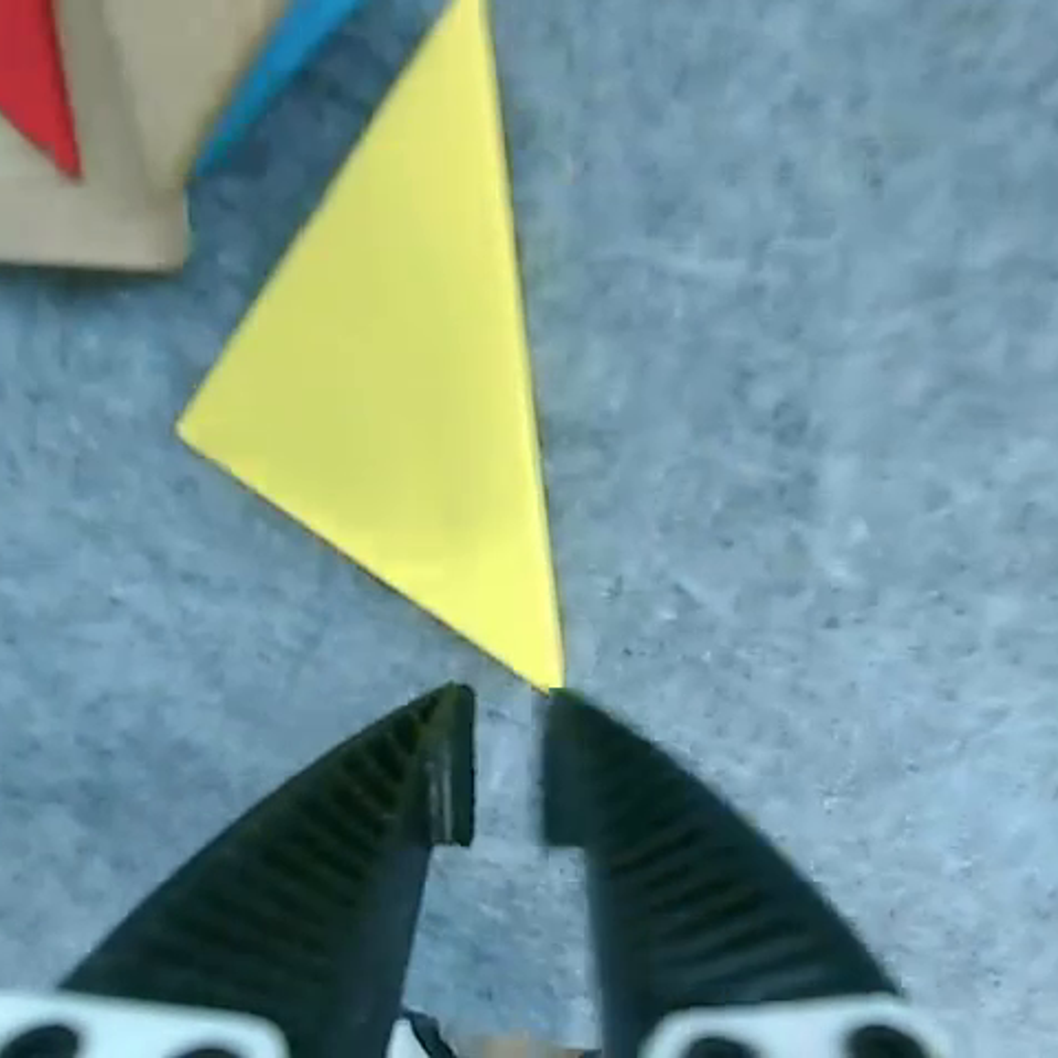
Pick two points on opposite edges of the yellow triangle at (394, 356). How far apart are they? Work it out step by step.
Actual size: about 4.4 cm
Endpoints: (208, 378), (523, 341)
Apparent size = sqrt((523 - 208)^2 + (378 - 341)^2) = 317 px
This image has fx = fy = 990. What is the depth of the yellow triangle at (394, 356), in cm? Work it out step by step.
Distance from the camera = focal length * actual size / apparent size = 990 * 4.4 / 317 = 13.7 cm
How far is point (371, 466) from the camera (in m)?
0.141
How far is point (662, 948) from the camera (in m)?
0.087
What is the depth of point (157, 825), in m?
0.182
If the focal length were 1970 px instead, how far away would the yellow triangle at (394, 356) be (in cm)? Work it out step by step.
Distance from the camera = focal length * actual size / apparent size = 1970 * 4.4 / 317 = 27.3 cm
